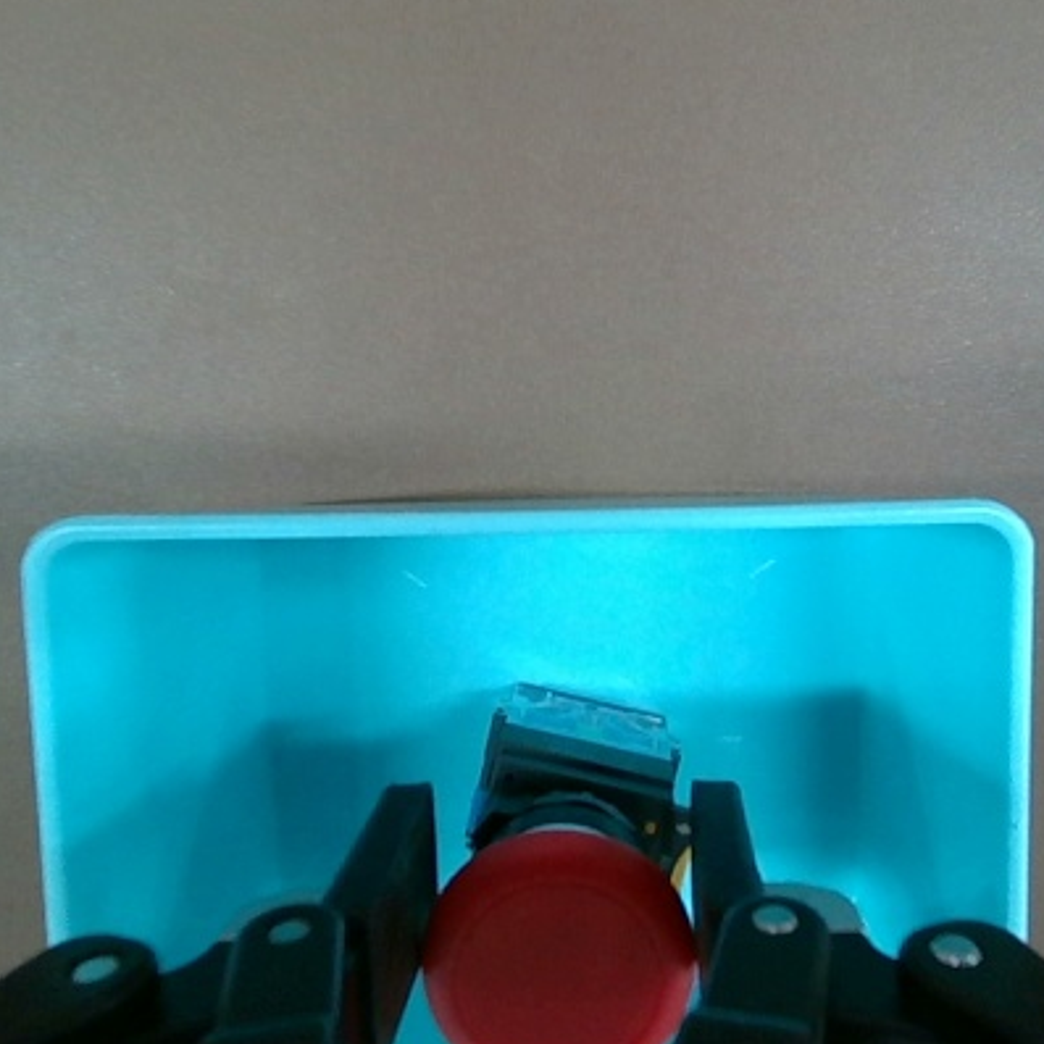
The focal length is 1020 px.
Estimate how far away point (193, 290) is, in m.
0.211
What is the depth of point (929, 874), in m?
0.185
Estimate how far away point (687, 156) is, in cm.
21.1
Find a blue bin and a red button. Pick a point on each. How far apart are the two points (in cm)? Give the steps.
Blue bin: pixel (240, 669), depth ≈ 20.4 cm
Red button: pixel (561, 937), depth ≈ 14.0 cm
Offset across the image ≈ 7.2 cm
Depth offset = 20.4 - 14.0 = 6.4 cm
Straight-line distance = √(offset across the image² + depth offset²) = √(7.2² + 6.4²) = 9.6 cm
